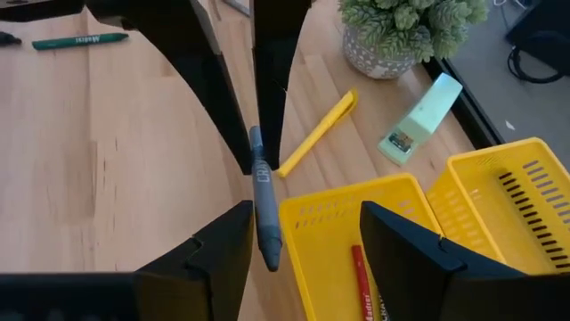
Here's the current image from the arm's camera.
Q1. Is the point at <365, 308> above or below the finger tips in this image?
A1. below

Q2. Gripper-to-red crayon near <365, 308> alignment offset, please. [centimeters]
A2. 5.3 cm right, 12.9 cm down

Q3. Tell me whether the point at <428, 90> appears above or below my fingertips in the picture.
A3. above

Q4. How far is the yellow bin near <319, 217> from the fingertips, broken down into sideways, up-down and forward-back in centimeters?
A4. 1.8 cm right, 7.0 cm down, 11.2 cm forward

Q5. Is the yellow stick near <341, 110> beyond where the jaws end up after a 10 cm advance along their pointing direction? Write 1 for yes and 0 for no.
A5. 1

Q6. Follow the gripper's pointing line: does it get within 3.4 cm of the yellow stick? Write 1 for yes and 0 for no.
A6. 0

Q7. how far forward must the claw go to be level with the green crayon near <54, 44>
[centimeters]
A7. roughly 22.2 cm

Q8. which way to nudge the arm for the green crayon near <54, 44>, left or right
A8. left

